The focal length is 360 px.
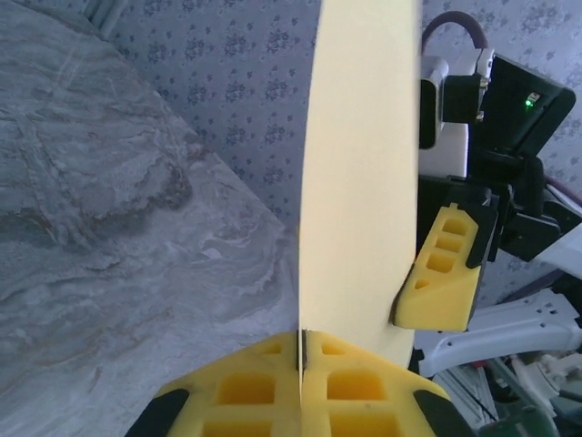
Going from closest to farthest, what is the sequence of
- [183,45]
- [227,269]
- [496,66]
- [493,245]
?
[493,245], [496,66], [227,269], [183,45]

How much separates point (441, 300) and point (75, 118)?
53.1 centimetres

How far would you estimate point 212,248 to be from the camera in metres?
0.531

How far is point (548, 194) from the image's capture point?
0.295m

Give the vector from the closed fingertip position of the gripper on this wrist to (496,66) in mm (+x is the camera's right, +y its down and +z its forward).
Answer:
(123, -129, 126)

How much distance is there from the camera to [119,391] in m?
0.319

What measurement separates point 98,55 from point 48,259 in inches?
17.65

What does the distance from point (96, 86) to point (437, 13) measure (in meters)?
0.560

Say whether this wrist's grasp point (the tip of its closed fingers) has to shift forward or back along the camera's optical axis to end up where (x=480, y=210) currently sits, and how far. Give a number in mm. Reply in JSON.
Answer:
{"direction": "forward", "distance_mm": 81}

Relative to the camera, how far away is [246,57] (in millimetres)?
694

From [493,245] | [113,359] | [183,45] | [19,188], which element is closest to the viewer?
[493,245]

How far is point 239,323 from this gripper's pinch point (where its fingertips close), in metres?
0.405

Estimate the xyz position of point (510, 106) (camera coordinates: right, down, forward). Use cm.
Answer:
(13.8, -7.2, 22.6)

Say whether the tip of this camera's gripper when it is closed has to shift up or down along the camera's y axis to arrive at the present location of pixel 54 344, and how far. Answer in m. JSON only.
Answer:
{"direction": "down", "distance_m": 0.074}

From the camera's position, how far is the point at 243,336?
0.467 meters

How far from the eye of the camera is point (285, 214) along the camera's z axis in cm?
78.8

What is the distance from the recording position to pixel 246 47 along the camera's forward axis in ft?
2.253

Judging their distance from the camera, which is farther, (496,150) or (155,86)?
(155,86)

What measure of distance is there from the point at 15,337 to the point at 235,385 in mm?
314

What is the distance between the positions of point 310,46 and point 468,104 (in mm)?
548

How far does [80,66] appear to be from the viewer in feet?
1.882

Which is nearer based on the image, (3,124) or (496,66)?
(496,66)

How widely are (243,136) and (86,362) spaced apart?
1.761ft

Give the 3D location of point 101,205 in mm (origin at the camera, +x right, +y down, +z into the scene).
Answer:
(-237, -17, 432)

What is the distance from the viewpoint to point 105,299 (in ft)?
1.190

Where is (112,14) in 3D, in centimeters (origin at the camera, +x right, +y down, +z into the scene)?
(-37.2, -41.6, 71.7)

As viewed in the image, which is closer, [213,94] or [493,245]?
[493,245]
